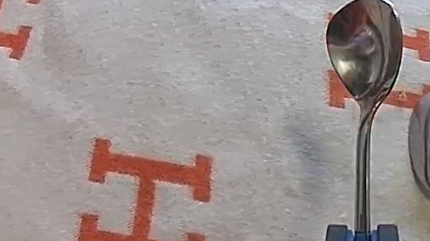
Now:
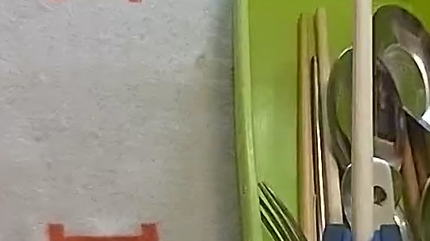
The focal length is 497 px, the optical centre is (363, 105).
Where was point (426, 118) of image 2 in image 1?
out of view
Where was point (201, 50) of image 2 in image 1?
out of view
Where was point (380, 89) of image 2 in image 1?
out of view
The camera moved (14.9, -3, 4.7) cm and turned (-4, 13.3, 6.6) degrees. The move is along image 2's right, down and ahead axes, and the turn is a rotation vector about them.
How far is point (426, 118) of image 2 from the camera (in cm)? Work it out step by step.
Match in image 1: out of view, so can't triangulate
Depth ~ 23.4 cm
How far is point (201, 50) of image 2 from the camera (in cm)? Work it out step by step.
Match in image 1: out of view, so can't triangulate
Depth ~ 22.1 cm
